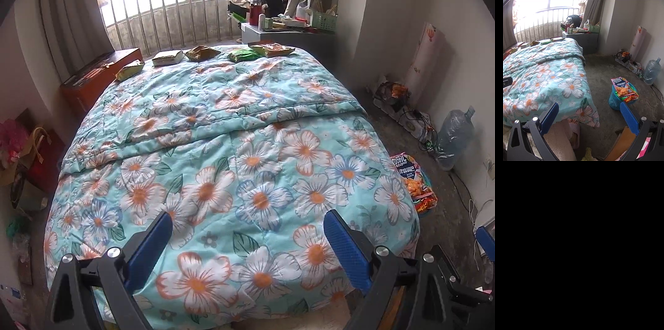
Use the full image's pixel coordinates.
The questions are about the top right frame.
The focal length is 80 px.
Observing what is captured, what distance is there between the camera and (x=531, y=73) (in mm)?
249

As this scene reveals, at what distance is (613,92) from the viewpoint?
1.806 feet

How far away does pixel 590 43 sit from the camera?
123.8 centimetres

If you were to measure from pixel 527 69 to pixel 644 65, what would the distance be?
1.64 meters

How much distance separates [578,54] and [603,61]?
999mm

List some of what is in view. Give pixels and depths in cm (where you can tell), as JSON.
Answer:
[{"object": "pink snack bag", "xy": [623, 87], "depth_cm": 56.1}, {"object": "water jug", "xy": [651, 70]}, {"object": "grey nightstand", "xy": [582, 37], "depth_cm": 109.9}, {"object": "blue waste basket", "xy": [619, 97], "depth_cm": 51.5}]

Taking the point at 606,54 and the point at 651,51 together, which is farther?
the point at 606,54

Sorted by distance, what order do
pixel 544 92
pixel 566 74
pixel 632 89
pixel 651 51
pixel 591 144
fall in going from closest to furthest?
1. pixel 544 92
2. pixel 566 74
3. pixel 591 144
4. pixel 632 89
5. pixel 651 51

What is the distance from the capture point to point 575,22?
1.25m

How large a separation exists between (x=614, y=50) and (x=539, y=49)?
141.5 centimetres

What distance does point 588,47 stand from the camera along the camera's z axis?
1273 mm

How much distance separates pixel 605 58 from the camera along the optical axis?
1.32 m

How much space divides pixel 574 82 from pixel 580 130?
19.57 inches

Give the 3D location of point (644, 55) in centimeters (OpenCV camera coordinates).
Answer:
(110.8, -48.2, 102.7)

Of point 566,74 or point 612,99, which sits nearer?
point 566,74

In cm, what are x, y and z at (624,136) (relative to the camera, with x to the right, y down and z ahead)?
(26.7, 37.8, 34.7)

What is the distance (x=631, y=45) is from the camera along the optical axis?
1084 mm

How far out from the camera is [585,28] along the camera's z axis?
1.14 metres
